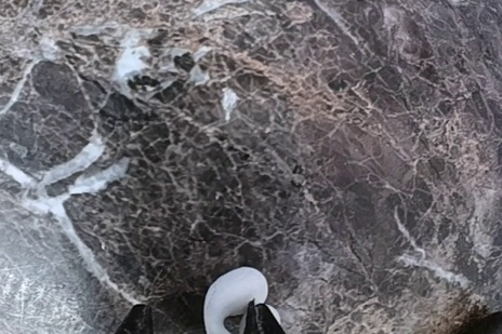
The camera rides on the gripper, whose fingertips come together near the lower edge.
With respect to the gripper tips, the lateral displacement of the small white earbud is 0.4 in right.
